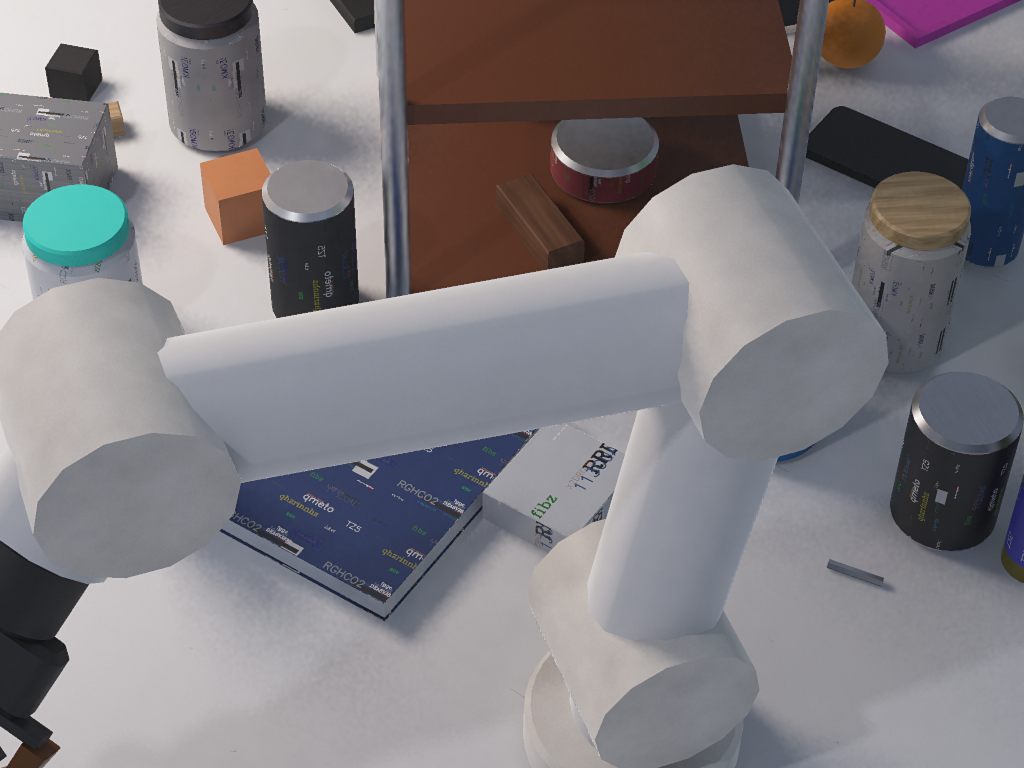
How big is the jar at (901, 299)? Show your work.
Actual size ≈ 15.0 cm
Edges: (888, 370), (927, 173)
Apparent size = √((927 − 888)² + (370 − 173)²) = 201 px
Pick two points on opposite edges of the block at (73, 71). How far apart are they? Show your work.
Actual size ≈ 4.6 cm
Edges: (45, 69), (101, 74)
Apparent size = √((101 − 45)² + (74 − 69)²) = 56 px
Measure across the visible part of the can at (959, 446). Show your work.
Actual size ≈ 12.5 cm
Edges: (937, 549), (976, 374)
Apparent size = √((976 − 937)² + (549 − 374)²) = 179 px
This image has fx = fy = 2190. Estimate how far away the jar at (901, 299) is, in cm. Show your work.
Distance = focal length × actual size ÷ apparent size = 2190 × 15.0 ÷ 201 = 163.4 cm
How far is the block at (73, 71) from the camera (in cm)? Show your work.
Distance = focal length × actual size ÷ apparent size = 2190 × 4.6 ÷ 56 = 179.9 cm
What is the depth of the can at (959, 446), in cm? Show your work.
Distance = focal length × actual size ÷ apparent size = 2190 × 12.5 ÷ 179 = 152.9 cm
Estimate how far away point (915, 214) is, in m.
1.54
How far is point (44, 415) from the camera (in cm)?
107.8
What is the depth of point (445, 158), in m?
1.75
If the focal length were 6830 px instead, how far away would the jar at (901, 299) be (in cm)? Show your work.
Distance = focal length × actual size ÷ apparent size = 6830 × 15.0 ÷ 201 = 509.7 cm
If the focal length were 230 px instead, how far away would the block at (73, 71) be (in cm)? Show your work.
Distance = focal length × actual size ÷ apparent size = 230 × 4.6 ÷ 56 = 18.9 cm
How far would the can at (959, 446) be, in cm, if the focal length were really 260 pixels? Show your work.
Distance = focal length × actual size ÷ apparent size = 260 × 12.5 ÷ 179 = 18.2 cm
